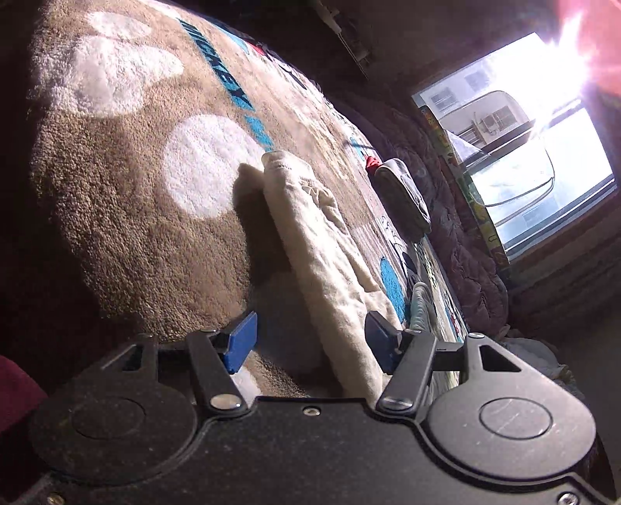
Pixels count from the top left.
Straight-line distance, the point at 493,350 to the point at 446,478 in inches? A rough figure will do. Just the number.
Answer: 2
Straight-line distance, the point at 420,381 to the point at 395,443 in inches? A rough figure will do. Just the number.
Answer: 1
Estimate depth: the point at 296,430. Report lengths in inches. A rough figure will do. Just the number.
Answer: 2
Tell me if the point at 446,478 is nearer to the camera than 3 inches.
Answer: yes
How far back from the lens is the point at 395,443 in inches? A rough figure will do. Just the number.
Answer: 2
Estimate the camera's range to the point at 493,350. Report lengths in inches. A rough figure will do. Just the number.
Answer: 3
